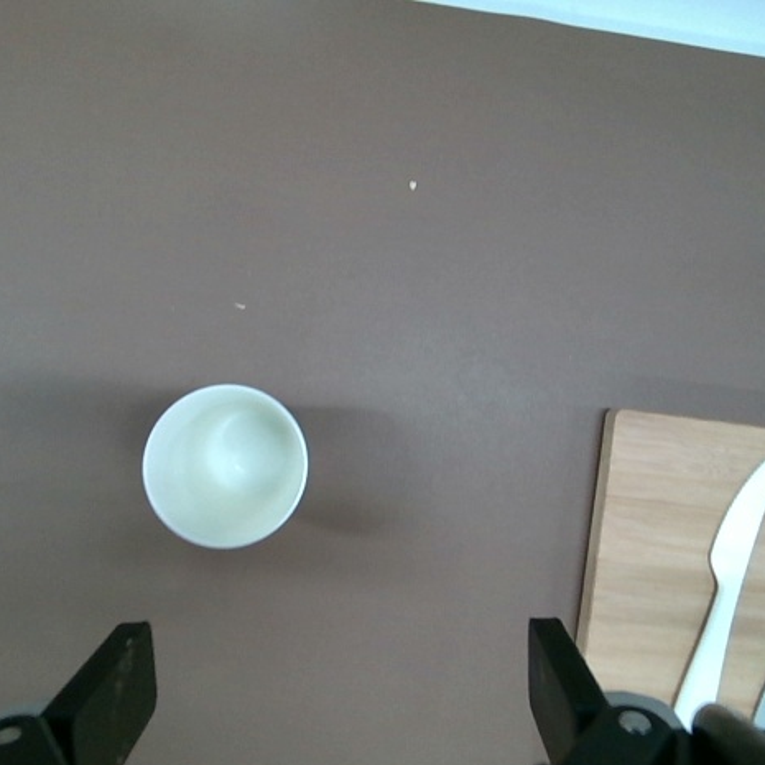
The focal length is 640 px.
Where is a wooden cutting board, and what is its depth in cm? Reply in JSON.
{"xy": [672, 476], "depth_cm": 37.5}
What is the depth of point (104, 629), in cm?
36.9
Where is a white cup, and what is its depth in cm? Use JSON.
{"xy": [226, 456], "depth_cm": 36.3}
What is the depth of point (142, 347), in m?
0.373
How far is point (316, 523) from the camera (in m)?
0.377
